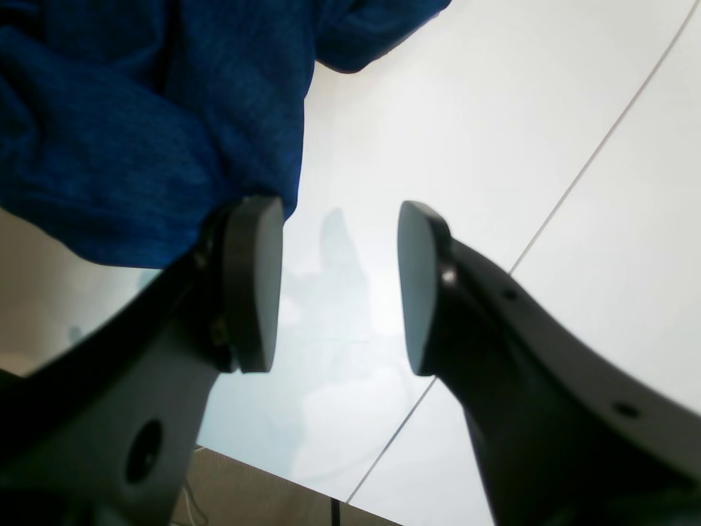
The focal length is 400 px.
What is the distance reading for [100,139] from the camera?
0.133 m

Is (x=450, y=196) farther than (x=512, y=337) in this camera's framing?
Yes

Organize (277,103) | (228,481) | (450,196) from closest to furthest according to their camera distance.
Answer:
(277,103) → (450,196) → (228,481)

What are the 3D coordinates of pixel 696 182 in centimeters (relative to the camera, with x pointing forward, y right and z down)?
(19.7, 16.7, -3.9)

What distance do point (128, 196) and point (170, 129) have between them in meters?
0.028

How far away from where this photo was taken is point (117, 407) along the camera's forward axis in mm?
58

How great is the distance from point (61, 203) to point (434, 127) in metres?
0.150

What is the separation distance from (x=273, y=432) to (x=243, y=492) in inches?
43.93

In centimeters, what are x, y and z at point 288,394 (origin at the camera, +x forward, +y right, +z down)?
(21.5, -3.3, 7.1)

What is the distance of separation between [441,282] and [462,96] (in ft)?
0.407

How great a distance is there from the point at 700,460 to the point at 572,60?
0.181 meters

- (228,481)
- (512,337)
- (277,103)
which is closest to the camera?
(512,337)

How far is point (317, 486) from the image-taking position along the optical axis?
0.235 metres

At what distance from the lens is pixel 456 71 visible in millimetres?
174

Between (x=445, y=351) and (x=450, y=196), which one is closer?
(x=445, y=351)

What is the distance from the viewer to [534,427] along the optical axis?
6.3 centimetres

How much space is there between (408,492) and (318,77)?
0.766ft

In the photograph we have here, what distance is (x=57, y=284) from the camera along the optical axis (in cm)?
18.6

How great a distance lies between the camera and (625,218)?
20.0 centimetres

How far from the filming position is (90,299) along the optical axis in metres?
0.189

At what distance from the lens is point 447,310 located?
3.32 inches

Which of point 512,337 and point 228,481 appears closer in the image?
point 512,337

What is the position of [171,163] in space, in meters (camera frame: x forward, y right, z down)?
(0.141, -0.064, -0.036)
